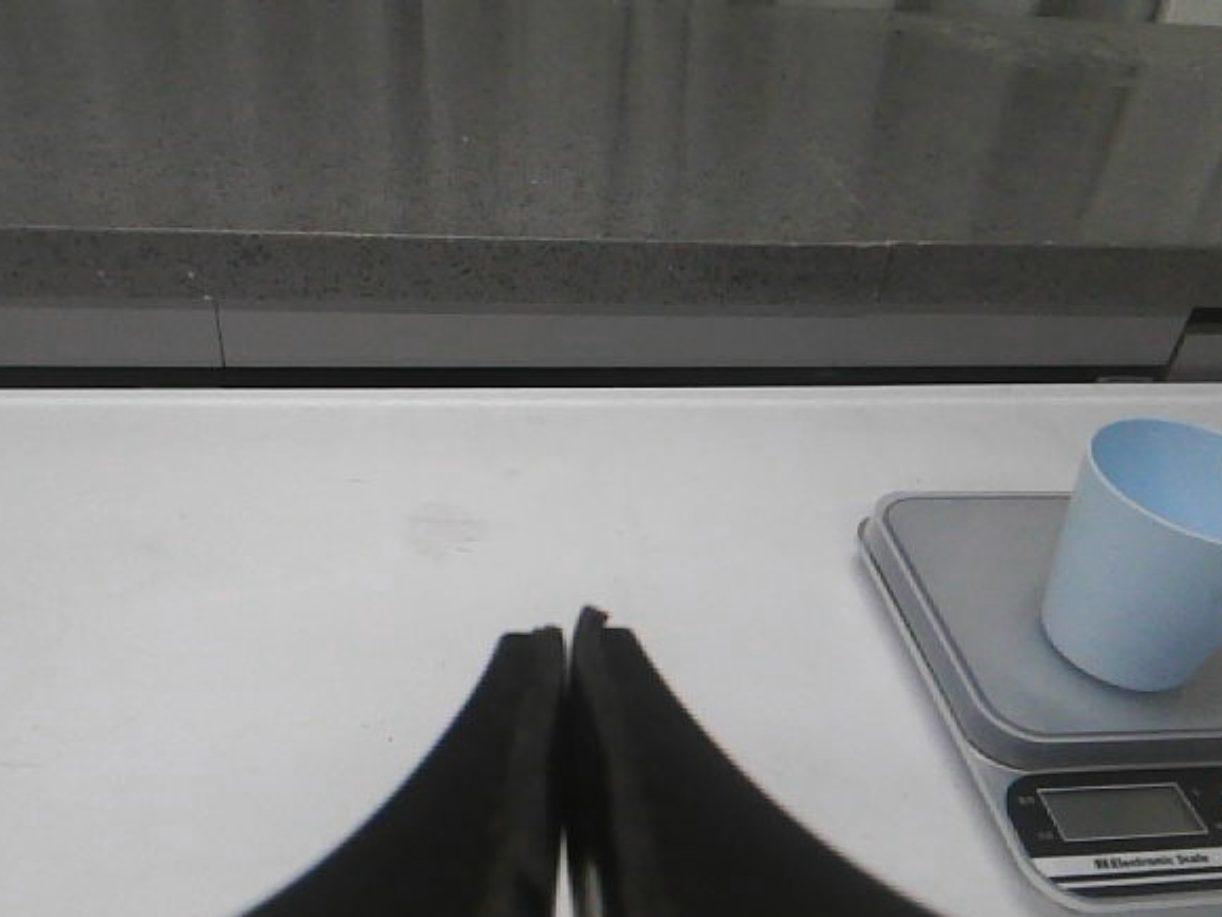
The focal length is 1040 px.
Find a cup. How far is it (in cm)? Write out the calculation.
Position in the image: (1140, 591)
Edge pixels: (1121, 687), (1186, 425)
Size in the image = √((1186 - 1121)² + (687 - 425)²) = 270 px
Real size ≈ 10.0 cm
Distance = focal length · real size / size in the image = 1040 · 10.0 / 270 = 38.5 cm
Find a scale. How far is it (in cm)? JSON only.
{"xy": [1107, 785], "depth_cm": 37.7}
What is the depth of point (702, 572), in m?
0.477
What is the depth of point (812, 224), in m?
0.575
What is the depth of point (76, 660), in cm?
40.3
